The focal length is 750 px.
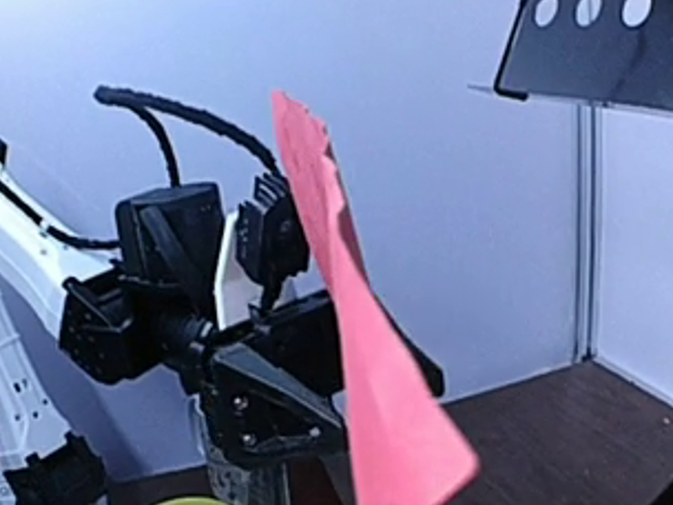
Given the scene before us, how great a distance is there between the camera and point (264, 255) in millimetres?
381

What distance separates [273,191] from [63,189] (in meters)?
0.516

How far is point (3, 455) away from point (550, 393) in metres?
0.693

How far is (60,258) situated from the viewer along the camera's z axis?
0.518 metres

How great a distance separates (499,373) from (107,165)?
2.045ft

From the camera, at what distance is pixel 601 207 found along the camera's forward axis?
104.5cm

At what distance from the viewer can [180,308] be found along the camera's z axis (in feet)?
1.509

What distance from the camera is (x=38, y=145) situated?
787 millimetres

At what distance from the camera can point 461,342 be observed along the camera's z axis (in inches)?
41.06

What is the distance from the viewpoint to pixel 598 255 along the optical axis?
106.5 centimetres

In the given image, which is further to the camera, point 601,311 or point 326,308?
point 601,311

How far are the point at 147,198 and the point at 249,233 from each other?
109mm

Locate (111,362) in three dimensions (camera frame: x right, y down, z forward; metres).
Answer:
(-0.150, 0.073, 0.483)

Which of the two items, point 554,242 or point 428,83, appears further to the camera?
point 554,242

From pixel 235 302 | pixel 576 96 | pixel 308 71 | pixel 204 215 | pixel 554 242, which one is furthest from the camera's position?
pixel 554 242

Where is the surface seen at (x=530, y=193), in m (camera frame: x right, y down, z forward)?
(0.271, -0.082, 1.027)

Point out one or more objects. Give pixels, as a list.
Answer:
- sheet (366, 375)

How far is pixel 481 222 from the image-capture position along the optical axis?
1.008 meters
